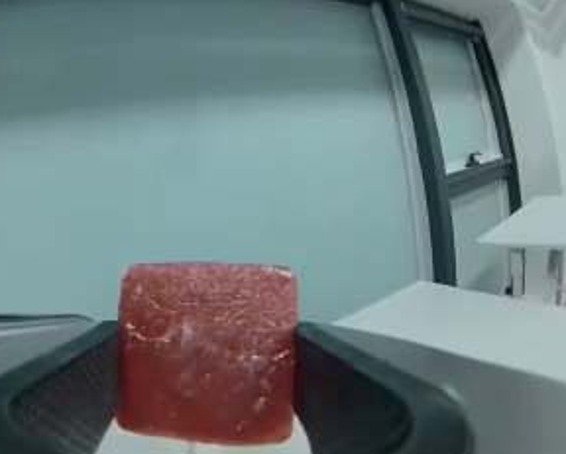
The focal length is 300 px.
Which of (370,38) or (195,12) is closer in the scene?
(195,12)

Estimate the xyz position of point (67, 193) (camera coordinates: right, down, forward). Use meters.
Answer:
(-0.535, -0.072, 0.615)

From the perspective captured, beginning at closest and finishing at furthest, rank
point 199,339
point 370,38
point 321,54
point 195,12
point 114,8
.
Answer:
point 199,339 → point 114,8 → point 195,12 → point 321,54 → point 370,38

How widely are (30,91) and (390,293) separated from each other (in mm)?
1422

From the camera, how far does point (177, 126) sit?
75.3 centimetres

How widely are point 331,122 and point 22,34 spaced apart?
103.0 cm

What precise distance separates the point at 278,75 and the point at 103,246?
761 mm

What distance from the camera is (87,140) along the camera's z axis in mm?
628

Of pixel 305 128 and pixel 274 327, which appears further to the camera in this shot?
pixel 305 128

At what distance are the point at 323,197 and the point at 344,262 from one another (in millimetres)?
247

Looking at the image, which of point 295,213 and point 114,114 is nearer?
point 114,114

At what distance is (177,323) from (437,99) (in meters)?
1.663

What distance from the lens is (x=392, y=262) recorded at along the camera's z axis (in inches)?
48.27

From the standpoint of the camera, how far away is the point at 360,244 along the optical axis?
44.35 inches

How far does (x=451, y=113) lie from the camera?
146.1cm

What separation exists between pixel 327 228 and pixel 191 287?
957mm

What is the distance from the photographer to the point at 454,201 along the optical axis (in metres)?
1.466

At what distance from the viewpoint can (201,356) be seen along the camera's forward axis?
0.326ft

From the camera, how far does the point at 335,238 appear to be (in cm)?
106.0

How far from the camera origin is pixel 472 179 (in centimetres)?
149.1

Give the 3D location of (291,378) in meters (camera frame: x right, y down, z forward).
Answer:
(0.005, 0.056, 0.109)

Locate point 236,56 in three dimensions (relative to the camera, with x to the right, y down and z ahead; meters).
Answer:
(-0.125, -0.536, 0.834)

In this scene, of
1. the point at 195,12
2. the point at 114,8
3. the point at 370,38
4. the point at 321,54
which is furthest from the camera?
the point at 370,38
